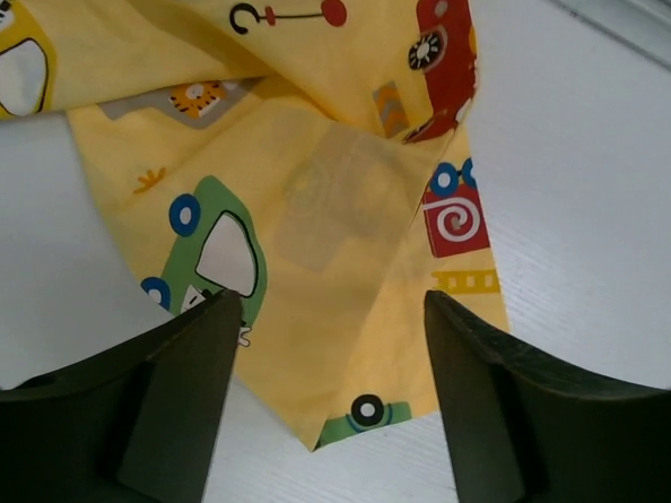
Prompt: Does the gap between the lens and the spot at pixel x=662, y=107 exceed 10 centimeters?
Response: Yes.

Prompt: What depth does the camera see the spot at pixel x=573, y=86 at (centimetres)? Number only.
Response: 23.6

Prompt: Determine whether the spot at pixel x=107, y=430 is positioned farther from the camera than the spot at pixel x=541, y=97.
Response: No.

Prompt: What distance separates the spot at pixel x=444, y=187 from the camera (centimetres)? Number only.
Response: 22.8

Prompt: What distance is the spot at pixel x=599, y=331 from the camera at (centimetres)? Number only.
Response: 23.7

